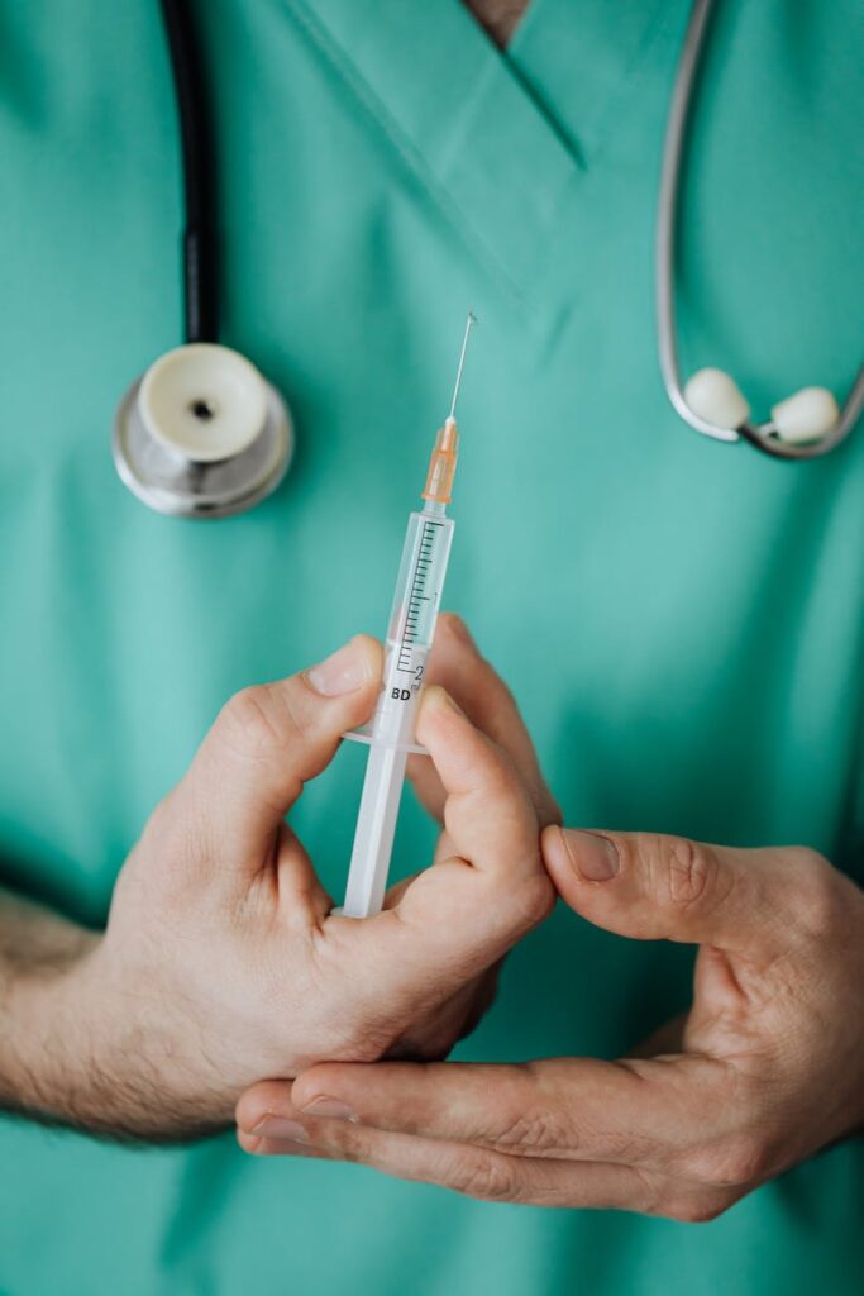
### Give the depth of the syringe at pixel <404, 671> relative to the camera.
The syringe at pixel <404, 671> sits about 34.1 centimetres away.

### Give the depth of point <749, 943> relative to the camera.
Point <749, 943> sits about 34.4 centimetres away.

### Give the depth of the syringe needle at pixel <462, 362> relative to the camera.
The syringe needle at pixel <462, 362> sits about 35.8 centimetres away.

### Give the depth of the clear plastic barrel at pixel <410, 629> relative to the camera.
The clear plastic barrel at pixel <410, 629> sits about 34.3 centimetres away.

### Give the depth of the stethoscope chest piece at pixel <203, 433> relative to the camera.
The stethoscope chest piece at pixel <203, 433> sits about 36.0 centimetres away.

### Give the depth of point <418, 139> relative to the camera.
Point <418, 139> sits about 37.7 centimetres away.

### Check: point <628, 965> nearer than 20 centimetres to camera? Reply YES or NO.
NO

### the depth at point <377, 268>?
Point <377, 268> sits about 38.5 centimetres away.

